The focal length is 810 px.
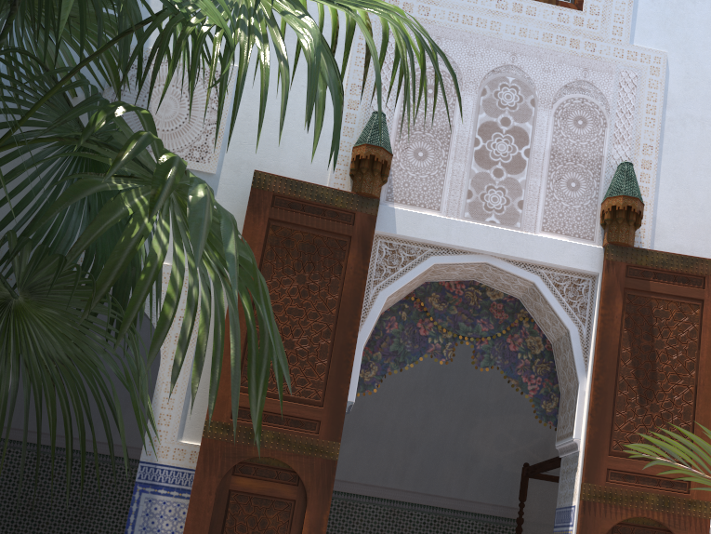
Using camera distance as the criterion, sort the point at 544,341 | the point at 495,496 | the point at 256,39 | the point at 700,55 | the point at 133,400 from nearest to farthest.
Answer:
1. the point at 256,39
2. the point at 133,400
3. the point at 544,341
4. the point at 700,55
5. the point at 495,496

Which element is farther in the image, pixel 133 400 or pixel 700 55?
pixel 700 55

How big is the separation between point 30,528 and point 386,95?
4.10 metres

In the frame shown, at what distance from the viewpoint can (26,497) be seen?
5901 millimetres

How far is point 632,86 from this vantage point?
4.19 m

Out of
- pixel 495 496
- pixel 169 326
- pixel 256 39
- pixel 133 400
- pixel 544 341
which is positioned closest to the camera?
pixel 256 39

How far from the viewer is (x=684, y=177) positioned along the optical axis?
4057 millimetres

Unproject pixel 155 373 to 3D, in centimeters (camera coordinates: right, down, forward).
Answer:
(-154, 82, 628)

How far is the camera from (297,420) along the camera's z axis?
134 inches

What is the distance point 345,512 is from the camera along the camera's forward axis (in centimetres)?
604

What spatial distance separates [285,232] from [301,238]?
0.24 feet

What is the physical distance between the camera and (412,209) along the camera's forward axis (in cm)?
387

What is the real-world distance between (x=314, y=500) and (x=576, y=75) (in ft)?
8.04

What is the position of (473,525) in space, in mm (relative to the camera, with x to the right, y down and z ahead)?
(913, 1988, 6075)

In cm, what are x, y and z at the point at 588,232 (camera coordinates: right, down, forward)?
(111, -17, 391)

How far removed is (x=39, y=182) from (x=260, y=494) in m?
1.56

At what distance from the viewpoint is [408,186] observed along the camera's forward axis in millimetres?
3909

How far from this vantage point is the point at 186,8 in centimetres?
246

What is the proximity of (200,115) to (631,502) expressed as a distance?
103 inches

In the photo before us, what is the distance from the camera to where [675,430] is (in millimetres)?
3514

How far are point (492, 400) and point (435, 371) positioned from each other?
0.51 metres

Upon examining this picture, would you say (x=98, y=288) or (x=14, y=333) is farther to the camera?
(x=14, y=333)

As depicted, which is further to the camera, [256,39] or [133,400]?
[133,400]
